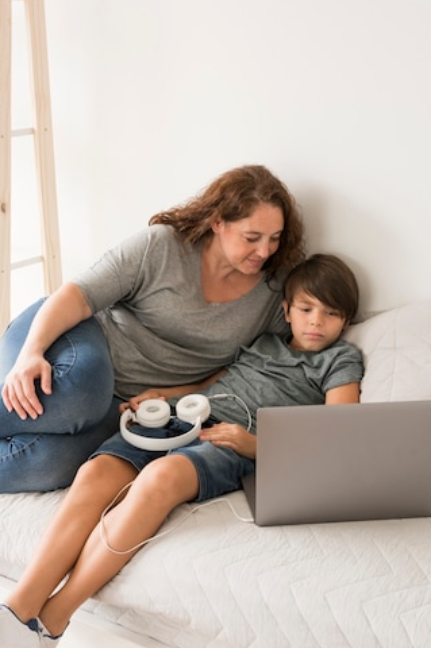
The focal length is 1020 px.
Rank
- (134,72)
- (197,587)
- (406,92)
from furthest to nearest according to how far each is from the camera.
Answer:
(134,72) > (406,92) > (197,587)

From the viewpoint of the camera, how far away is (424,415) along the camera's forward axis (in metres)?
1.68

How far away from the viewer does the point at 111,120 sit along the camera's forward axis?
2.65m

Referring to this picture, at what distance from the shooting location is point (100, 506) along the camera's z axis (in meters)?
1.84

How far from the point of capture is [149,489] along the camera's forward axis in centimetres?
178

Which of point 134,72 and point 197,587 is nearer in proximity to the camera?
point 197,587

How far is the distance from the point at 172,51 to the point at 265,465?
1.21 meters

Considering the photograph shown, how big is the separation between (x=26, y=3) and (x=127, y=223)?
2.04 ft

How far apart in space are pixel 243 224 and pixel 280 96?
352 millimetres

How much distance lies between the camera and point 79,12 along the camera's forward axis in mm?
2651

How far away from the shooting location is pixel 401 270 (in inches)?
88.2

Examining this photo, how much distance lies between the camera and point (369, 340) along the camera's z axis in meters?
2.17

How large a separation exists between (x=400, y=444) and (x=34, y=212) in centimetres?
157

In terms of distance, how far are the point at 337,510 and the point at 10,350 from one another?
2.71ft

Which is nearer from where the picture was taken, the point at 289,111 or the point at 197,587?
the point at 197,587

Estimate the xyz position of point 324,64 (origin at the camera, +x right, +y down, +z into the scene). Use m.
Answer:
(0.24, -0.58, 2.23)

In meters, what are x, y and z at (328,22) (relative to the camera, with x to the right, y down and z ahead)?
(0.25, -0.66, 2.20)

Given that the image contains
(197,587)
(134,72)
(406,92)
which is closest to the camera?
(197,587)

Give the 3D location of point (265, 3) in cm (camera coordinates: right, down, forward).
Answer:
(11, -73, 229)

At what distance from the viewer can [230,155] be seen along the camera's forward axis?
8.01 feet

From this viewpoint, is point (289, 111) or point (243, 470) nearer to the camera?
point (243, 470)

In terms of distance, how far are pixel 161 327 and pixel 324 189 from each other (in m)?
0.49

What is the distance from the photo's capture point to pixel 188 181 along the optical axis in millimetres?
2532
